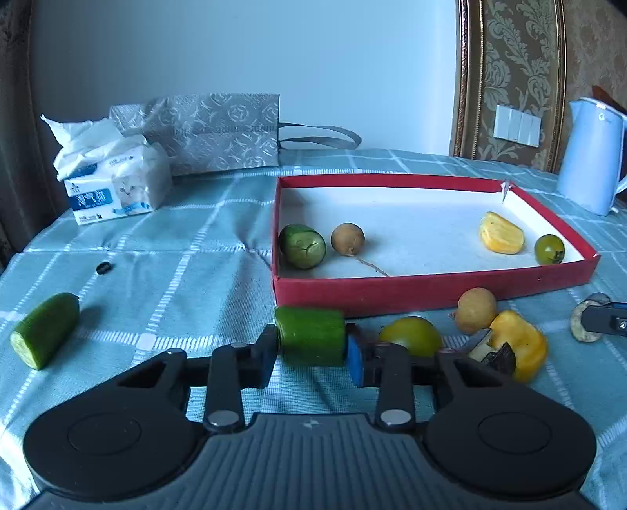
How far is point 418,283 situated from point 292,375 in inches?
3.55

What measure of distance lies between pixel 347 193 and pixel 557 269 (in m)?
0.236

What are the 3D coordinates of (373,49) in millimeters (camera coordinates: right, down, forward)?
(155, -522, 574)

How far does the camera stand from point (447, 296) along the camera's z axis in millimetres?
178

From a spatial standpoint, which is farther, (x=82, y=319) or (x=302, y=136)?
(x=302, y=136)

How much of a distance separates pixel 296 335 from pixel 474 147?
2.381 ft

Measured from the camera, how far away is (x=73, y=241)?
0.888 feet

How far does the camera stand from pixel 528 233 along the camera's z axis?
0.928ft

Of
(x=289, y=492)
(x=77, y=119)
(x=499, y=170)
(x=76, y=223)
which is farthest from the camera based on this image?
(x=77, y=119)

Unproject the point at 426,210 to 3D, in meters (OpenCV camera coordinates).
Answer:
(0.134, -0.060, 0.317)

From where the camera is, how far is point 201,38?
1.763 feet

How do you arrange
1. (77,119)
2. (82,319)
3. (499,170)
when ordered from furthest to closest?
(77,119) → (499,170) → (82,319)

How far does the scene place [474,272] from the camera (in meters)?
0.169

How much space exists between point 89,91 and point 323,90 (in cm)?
68.0

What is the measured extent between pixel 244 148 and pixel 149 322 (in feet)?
1.062

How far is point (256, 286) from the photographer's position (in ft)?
0.695

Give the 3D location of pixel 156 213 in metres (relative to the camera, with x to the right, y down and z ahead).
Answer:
(-0.190, -0.059, 0.324)

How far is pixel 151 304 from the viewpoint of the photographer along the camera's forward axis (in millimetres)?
195

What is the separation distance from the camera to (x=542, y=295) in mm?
196

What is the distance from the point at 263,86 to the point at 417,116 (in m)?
0.404

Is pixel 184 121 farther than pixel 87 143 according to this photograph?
Yes

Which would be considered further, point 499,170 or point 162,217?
point 499,170

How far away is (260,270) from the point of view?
0.229m
